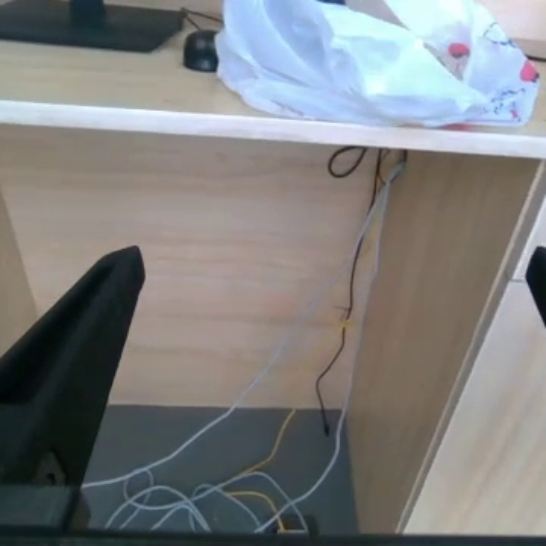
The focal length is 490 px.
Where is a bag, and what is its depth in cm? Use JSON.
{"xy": [369, 61], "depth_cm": 30.3}
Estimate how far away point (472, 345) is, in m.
0.57
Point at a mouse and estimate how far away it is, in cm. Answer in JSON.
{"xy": [200, 58], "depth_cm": 49.1}
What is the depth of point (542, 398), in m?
0.62
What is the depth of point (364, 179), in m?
0.93
